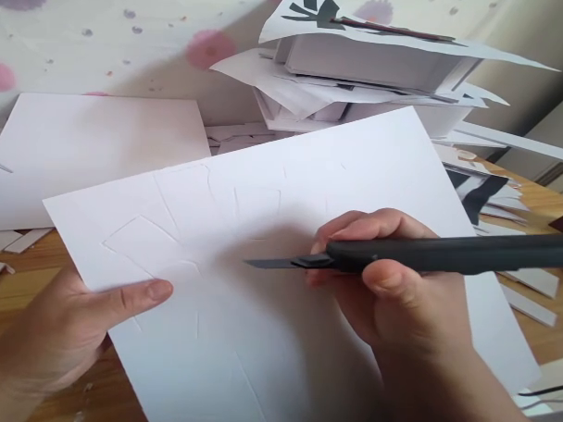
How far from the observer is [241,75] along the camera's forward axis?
36.4 cm

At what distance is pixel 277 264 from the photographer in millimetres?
171

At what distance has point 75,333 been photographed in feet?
0.503

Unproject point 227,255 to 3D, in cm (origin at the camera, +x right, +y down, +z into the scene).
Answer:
(-3.9, 4.0, 21.0)

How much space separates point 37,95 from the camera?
1.303 feet

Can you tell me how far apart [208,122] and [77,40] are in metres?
0.301

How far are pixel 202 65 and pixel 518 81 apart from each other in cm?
83.0

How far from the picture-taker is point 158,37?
397 mm

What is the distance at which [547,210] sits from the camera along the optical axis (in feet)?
2.161

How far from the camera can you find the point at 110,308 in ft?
0.532

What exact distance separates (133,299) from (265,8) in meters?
0.590

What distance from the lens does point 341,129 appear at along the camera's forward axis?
0.773ft

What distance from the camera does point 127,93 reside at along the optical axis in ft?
1.520

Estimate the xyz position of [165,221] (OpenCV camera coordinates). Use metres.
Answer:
(-0.076, 0.009, 0.185)

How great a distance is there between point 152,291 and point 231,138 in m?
0.461

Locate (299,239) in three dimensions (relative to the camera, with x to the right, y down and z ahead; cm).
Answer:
(1.0, 2.6, 23.4)

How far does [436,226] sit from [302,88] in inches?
8.93

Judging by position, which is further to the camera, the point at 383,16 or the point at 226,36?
the point at 383,16

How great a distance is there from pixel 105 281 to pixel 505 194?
26.40 inches
